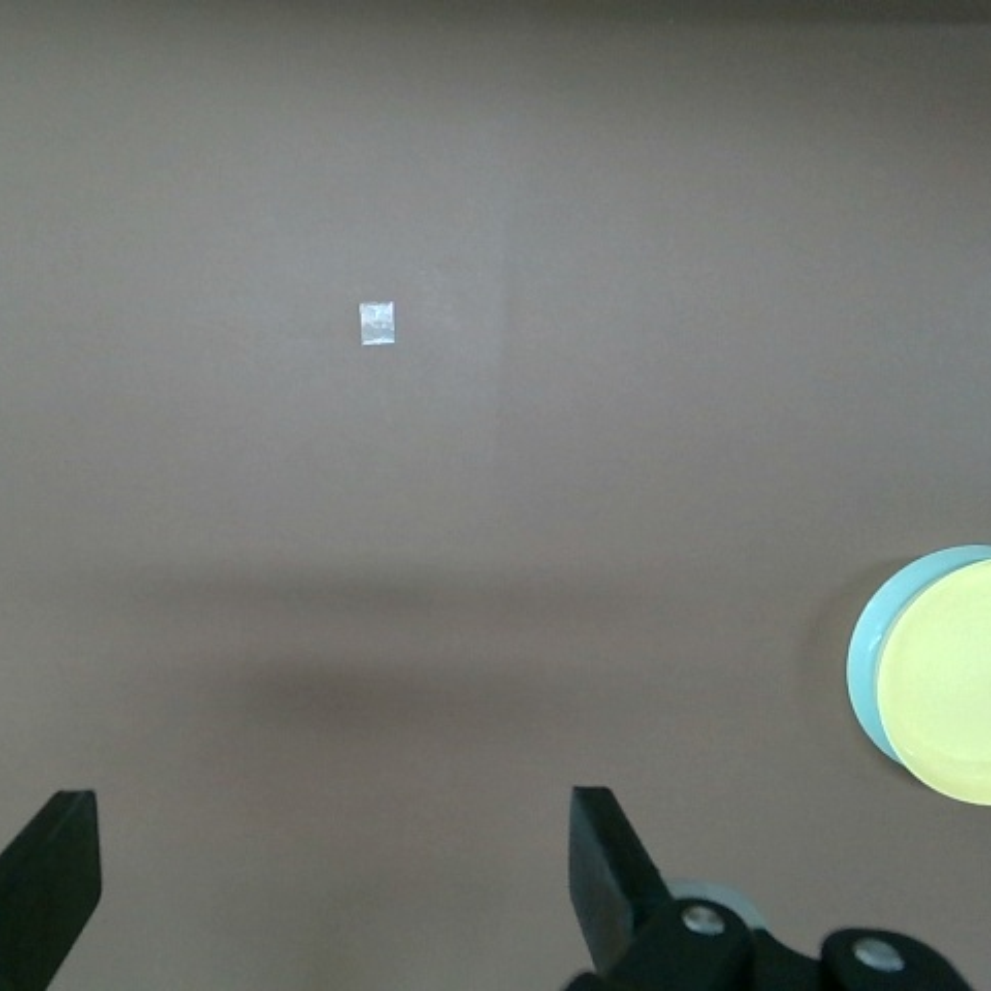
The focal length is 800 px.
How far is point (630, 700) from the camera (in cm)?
60.5
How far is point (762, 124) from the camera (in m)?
0.559
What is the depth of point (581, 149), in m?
0.562
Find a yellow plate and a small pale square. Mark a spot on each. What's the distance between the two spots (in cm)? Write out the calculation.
Yellow plate: pixel (973, 684), depth: about 58.5 cm
Small pale square: pixel (378, 325), depth: about 57.7 cm
Difference across the image: about 51.1 cm
Depth difference = 58.5 - 57.7 = 0.8 cm
Straight-line distance = sqrt(difference across the image^2 + depth difference^2) = sqrt(51.1^2 + 0.8^2) = 51.1 cm
